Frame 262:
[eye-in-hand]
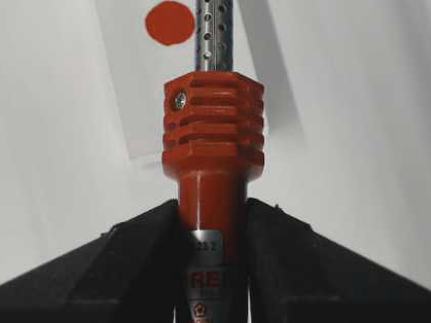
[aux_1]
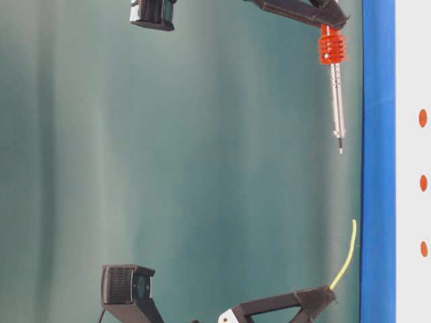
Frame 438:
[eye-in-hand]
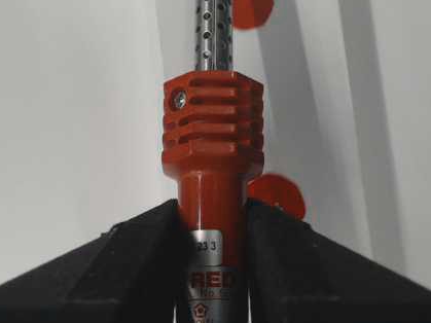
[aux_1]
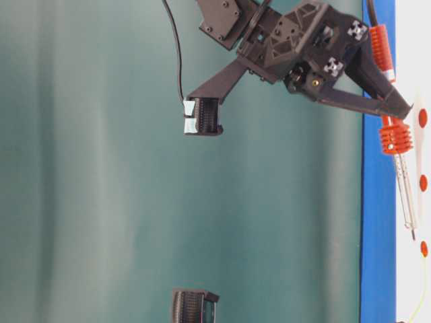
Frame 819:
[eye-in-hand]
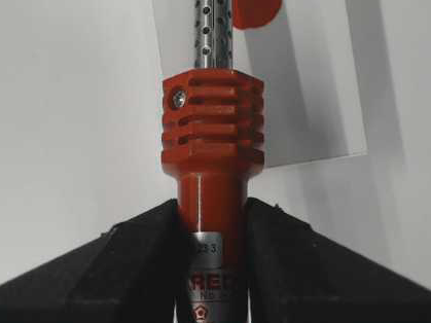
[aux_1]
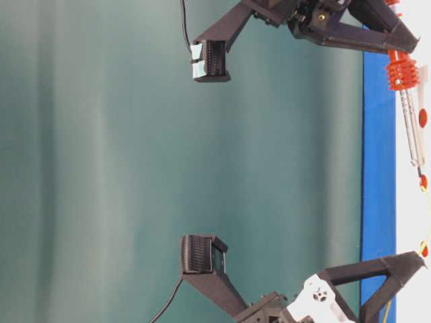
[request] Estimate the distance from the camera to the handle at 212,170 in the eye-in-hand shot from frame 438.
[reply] ~5.9 inches
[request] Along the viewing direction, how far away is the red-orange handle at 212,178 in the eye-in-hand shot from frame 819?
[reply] ~5.9 inches
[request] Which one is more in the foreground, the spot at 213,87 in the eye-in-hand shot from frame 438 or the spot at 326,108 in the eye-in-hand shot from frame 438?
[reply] The spot at 213,87 in the eye-in-hand shot from frame 438
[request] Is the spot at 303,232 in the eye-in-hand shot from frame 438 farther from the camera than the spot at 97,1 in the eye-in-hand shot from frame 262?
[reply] No
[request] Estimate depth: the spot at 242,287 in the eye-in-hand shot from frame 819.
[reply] ~5.7 inches
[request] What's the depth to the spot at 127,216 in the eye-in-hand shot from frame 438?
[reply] ~8.6 inches
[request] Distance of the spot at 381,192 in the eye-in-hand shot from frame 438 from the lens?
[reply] ~8.5 inches
